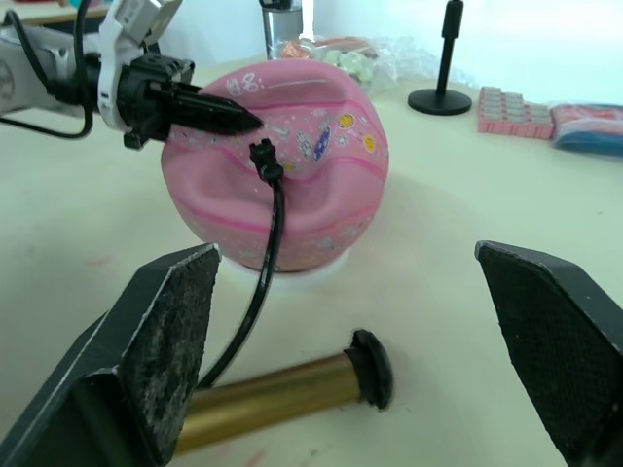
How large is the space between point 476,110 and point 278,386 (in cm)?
53.2

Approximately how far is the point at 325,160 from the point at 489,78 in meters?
0.539

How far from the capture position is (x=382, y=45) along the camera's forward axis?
64.1 centimetres

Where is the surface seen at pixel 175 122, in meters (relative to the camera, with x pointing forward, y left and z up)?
(0.297, 0.106, 0.086)

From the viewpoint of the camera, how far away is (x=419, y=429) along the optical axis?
211mm

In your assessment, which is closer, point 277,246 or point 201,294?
point 201,294

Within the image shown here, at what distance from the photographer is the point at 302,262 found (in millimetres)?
267

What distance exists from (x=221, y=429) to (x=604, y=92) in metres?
0.652

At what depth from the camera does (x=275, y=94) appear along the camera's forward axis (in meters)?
0.284

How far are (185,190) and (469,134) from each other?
0.402m

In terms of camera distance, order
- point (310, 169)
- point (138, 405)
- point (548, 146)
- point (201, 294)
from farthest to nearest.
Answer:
point (548, 146) > point (310, 169) > point (201, 294) > point (138, 405)

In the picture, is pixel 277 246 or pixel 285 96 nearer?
pixel 277 246

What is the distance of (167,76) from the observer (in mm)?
282

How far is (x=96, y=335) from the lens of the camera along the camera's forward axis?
0.197 feet

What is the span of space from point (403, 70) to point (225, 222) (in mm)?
513

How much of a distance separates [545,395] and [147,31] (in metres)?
0.311

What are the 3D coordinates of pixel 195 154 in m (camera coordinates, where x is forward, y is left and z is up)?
(0.289, 0.088, 0.059)

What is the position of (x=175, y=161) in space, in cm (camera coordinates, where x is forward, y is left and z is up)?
(28.4, 10.1, 5.2)

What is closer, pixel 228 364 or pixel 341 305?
pixel 228 364

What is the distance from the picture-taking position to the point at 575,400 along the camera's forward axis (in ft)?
0.217

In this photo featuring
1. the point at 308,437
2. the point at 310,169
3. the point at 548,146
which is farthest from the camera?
the point at 548,146

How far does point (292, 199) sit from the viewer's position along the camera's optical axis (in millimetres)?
256

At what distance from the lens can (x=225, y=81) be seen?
11.41 inches
